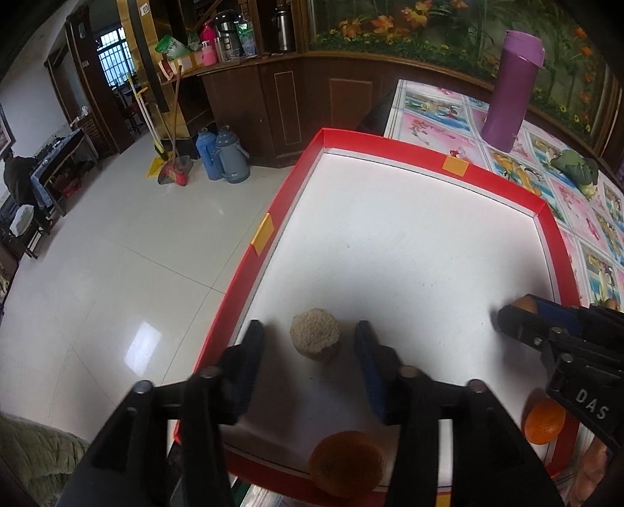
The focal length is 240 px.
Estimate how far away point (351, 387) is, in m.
0.113
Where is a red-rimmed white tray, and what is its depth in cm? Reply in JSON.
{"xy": [390, 146], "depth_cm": 19.4}
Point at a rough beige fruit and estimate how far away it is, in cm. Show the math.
Pixel: (315, 337)
Edges: (290, 325), (339, 341)
Size in the image = √((339 - 290)² + (341 - 325)²) = 52 px
Actual size ≈ 2.5 cm
Distance = focal length × actual size / size in the image = 240 × 2.5 / 52 = 11.5 cm
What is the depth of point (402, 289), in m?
0.141
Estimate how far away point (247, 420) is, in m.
0.105
